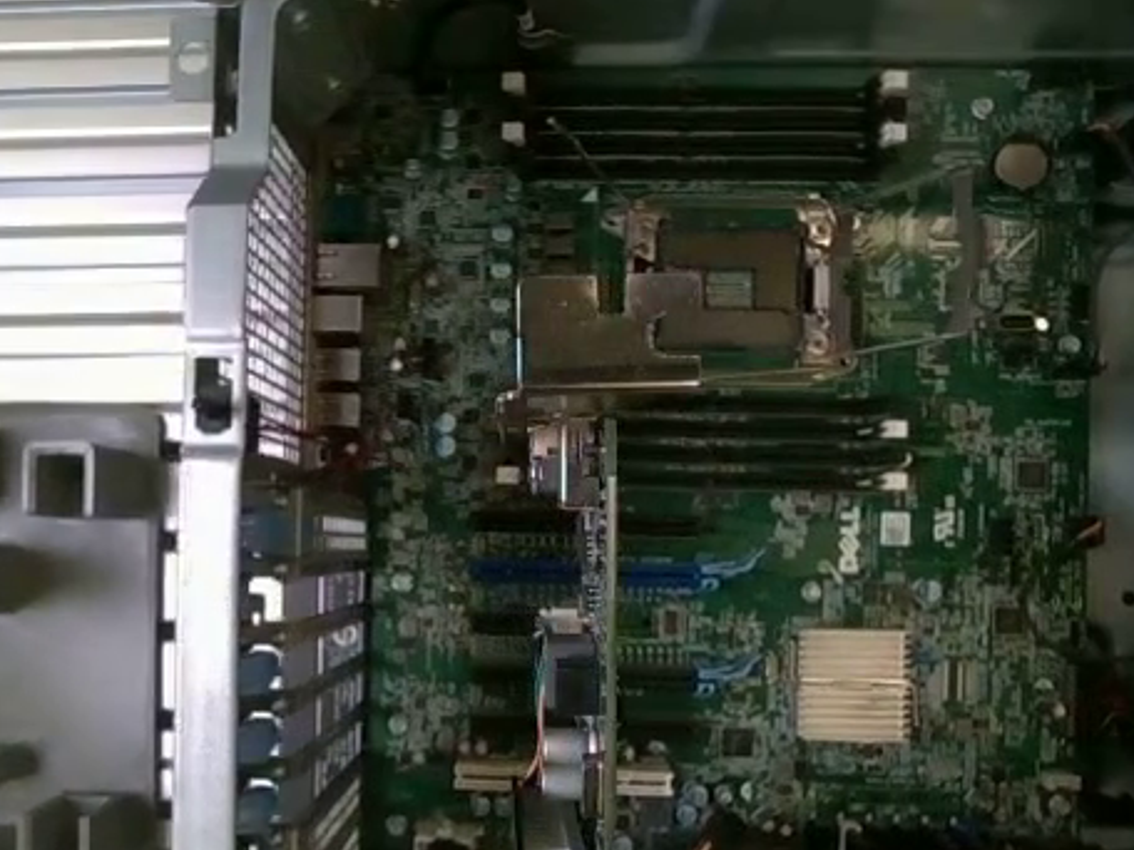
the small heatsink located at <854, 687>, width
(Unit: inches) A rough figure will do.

It measures about 2 inches.

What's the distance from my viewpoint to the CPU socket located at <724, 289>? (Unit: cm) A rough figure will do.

The camera is 39 centimeters from the CPU socket located at <724, 289>.

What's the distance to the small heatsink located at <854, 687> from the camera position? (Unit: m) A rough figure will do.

Maybe 0.39 meters.

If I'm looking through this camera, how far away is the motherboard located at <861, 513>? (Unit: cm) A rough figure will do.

Looks like 39 centimeters.

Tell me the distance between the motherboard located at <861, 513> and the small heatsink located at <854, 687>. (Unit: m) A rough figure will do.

Best guess: 0.07 meters.

